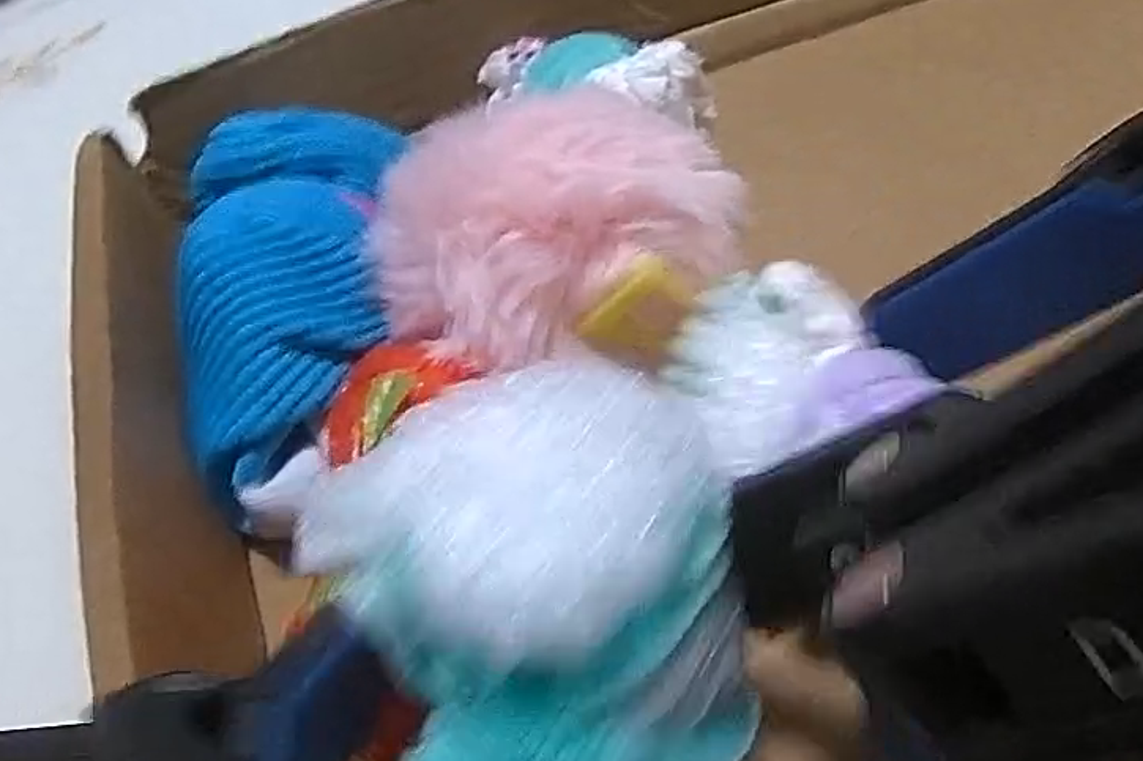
The horizontal direction the shallow cardboard box @ x=916, y=27 must move in the image to reach the pink fluffy ball is left.
The depth of the pink fluffy ball relative to the shallow cardboard box @ x=916, y=27, from the camera's perspective: closer.
In this shot, the vertical image direction of the pink fluffy ball with respect to the shallow cardboard box @ x=916, y=27 is down.
